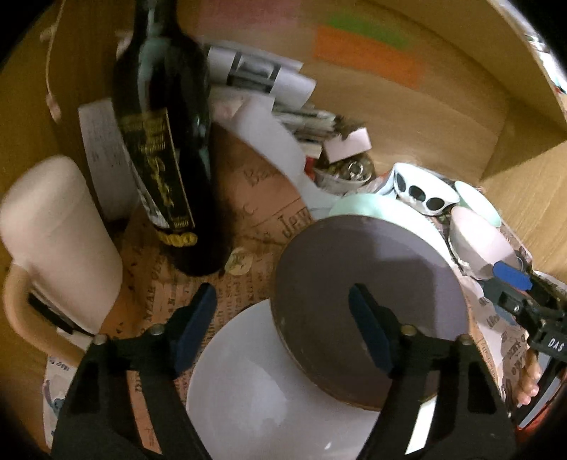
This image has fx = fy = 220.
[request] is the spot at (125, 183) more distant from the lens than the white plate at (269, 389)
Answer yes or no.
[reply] Yes.
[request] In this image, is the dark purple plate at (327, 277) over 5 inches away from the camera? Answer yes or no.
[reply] Yes.
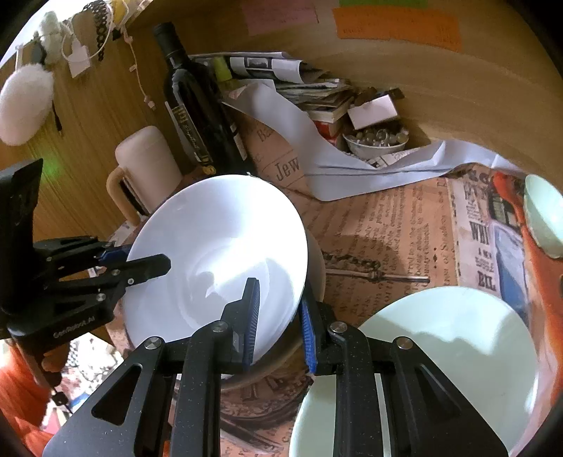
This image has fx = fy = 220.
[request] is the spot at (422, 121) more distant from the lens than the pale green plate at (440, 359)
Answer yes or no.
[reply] Yes.
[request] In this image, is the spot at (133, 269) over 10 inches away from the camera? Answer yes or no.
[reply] No.
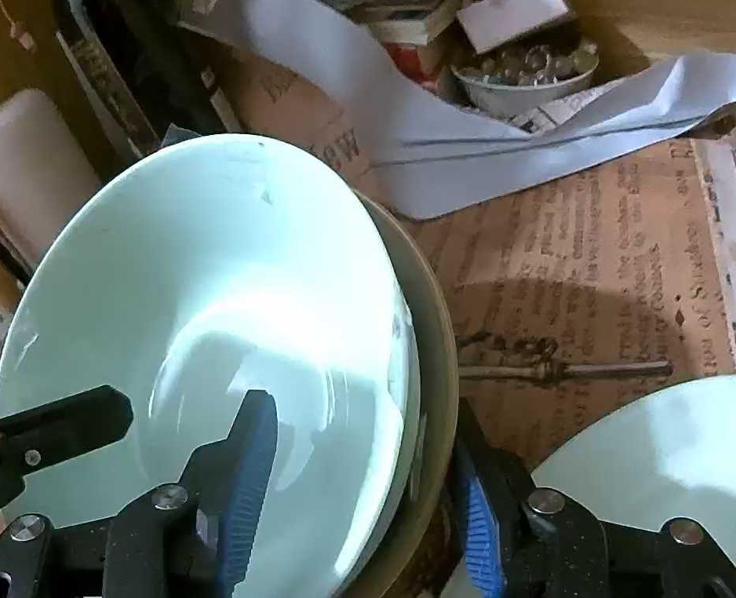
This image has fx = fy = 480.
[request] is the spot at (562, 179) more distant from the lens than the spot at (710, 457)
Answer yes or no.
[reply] Yes.
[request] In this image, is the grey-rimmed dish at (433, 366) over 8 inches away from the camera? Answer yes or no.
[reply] No.
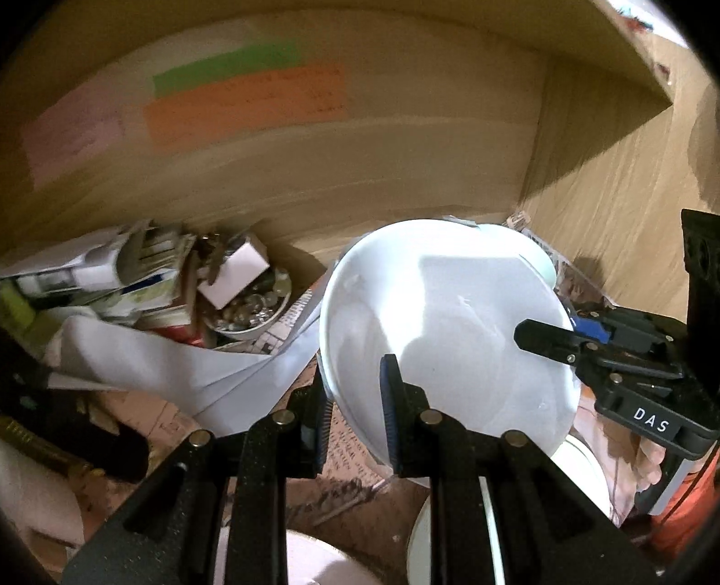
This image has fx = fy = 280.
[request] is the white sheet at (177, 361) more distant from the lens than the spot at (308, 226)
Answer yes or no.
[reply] No.
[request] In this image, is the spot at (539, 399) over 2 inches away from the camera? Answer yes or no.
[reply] Yes.
